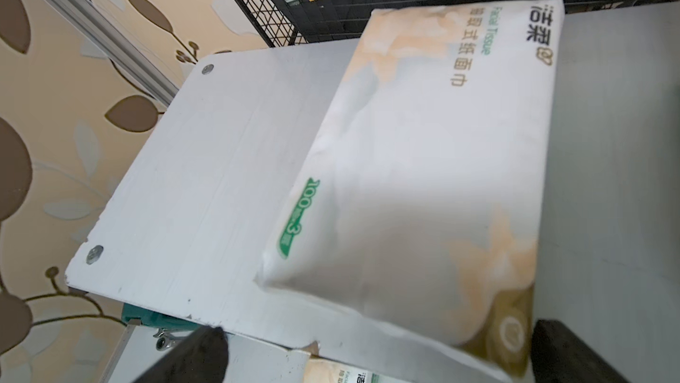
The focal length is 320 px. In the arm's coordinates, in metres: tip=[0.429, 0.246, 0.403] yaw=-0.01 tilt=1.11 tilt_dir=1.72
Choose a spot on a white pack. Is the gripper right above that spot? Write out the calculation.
White pack: pixel (407, 229)
Going straight down, the gripper lands at: (405, 364)
Gap right in the image ~ 0.016 m
Gap up in the image ~ 0.028 m
Image right, in the arm's axes = (cos(yaw), sin(yaw)) = (cos(-0.01), sin(-0.01)) = (1.000, -0.010)
Image up, in the arm's axes = (-sin(yaw), cos(yaw)) = (0.010, 1.000)
Move = gap right * image right + gap up * image up = 0.016 * (1.000, -0.010) + 0.028 * (0.010, 1.000) = (0.016, 0.028) m
Target = tip + move = (0.429, 0.246) + (0.016, 0.028) = (0.445, 0.274) m
Distance to move = sqrt(0.016**2 + 0.028**2) = 0.032 m
Lined up (within 0.02 m)? 0.032 >= 0.02, so no
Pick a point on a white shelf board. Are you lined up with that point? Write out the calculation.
White shelf board: pixel (641, 282)
Going straight down, the gripper lands at: (405, 364)
Gap right in the image ~ 0.095 m
Gap up in the image ~ 0.024 m
Image right, in the arm's axes = (cos(yaw), sin(yaw)) = (cos(-0.01), sin(-0.01)) = (1.000, -0.010)
Image up, in the arm's axes = (-sin(yaw), cos(yaw)) = (0.010, 1.000)
Move = gap right * image right + gap up * image up = 0.095 * (1.000, -0.010) + 0.024 * (0.010, 1.000) = (0.095, 0.023) m
Target = tip + move = (0.429, 0.246) + (0.095, 0.023) = (0.524, 0.269) m
Distance to move = sqrt(0.095**2 + 0.023**2) = 0.098 m
Lined up (within 0.02 m)? 0.098 >= 0.02, so no
